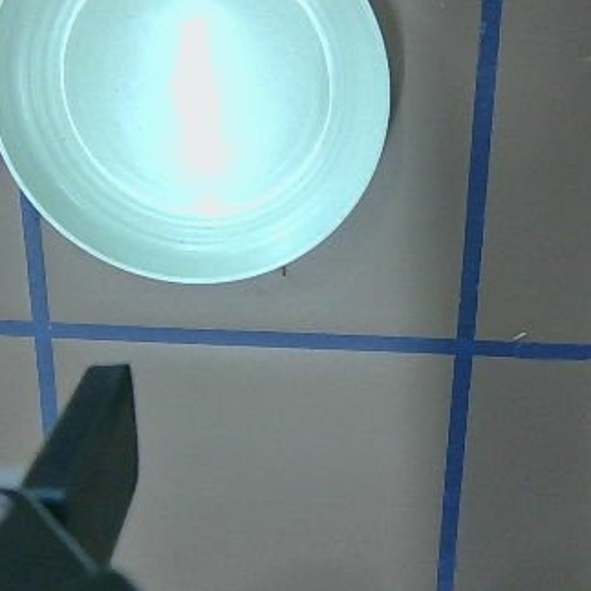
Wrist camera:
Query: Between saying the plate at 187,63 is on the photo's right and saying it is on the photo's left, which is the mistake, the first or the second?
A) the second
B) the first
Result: B)
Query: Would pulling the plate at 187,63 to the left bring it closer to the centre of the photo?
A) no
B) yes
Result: A)
